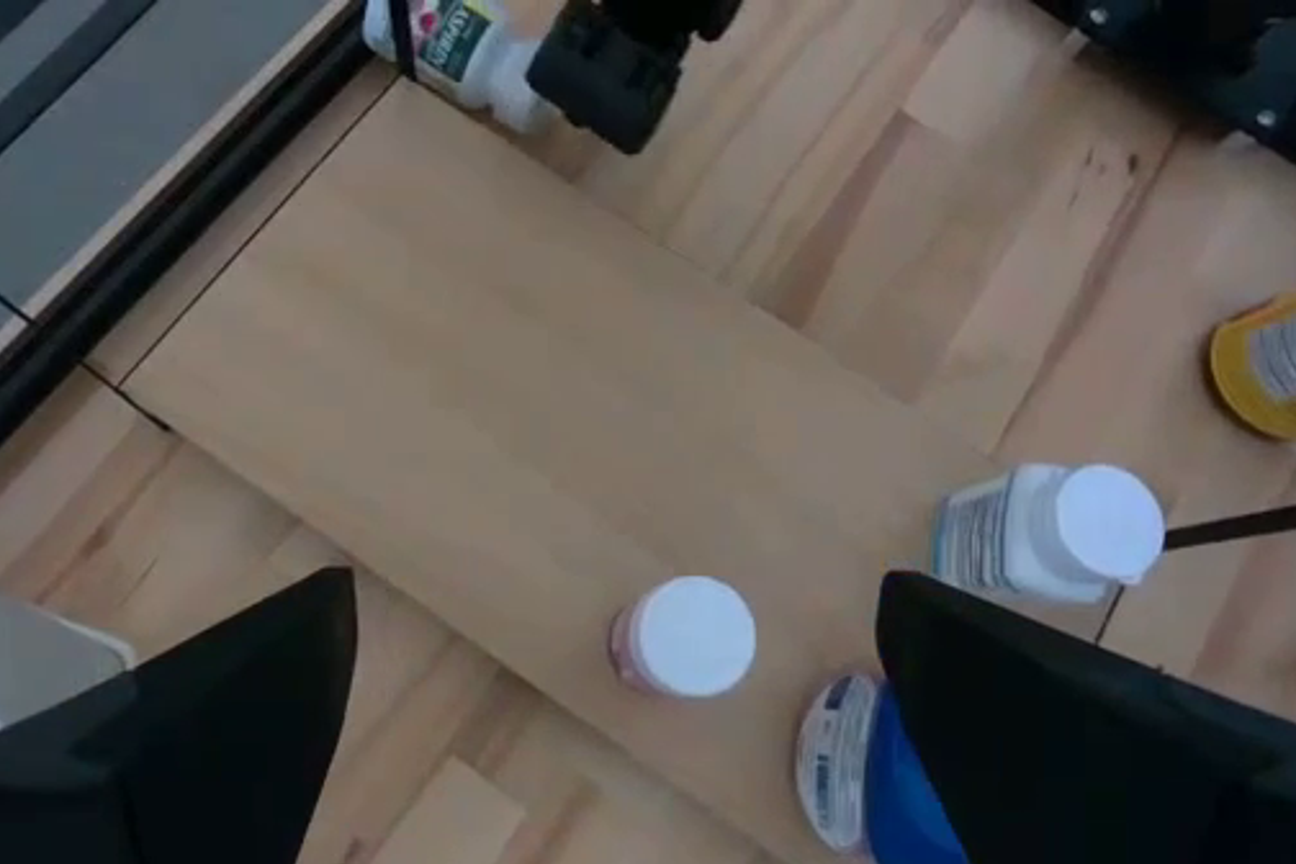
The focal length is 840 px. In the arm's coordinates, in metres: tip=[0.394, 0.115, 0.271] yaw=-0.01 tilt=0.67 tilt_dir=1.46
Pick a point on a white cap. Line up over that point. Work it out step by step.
White cap: at (695, 626)
Going straight down, the gripper lands at: (532, 706)
Error right in the image: about 0.046 m
Error up in the image: about 0.019 m
Image right, in the arm's axes = (cos(yaw), sin(yaw)) = (cos(-0.01), sin(-0.01)) = (1.000, -0.010)
Image up, in the arm's axes = (-sin(yaw), cos(yaw)) = (0.010, 1.000)
Move = error right * image right + error up * image up = 0.046 * (1.000, -0.010) + 0.019 * (0.010, 1.000) = (0.046, 0.019) m
Target = tip + move = (0.394, 0.115) + (0.046, 0.019) = (0.440, 0.134) m
Length of the move = sqrt(0.046^2 + 0.019^2) = 0.050 m
Lined up before moving (within 0.02 m)? 0.050 >= 0.02, so no
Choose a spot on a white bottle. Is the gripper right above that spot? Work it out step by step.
White bottle: at (1050, 536)
Going straight down, the gripper lands at: (532, 706)
Error right in the image: about 0.171 m
Error up in the image: about 0.051 m
Image right, in the arm's axes = (cos(yaw), sin(yaw)) = (cos(-0.01), sin(-0.01)) = (1.000, -0.010)
Image up, in the arm's axes = (-sin(yaw), cos(yaw)) = (0.010, 1.000)
Move = error right * image right + error up * image up = 0.171 * (1.000, -0.010) + 0.051 * (0.010, 1.000) = (0.172, 0.049) m
Target = tip + move = (0.394, 0.115) + (0.172, 0.049) = (0.566, 0.164) m
Length of the move = sqrt(0.172^2 + 0.049^2) = 0.179 m
Lined up (within 0.02 m)? 0.179 >= 0.02, so no
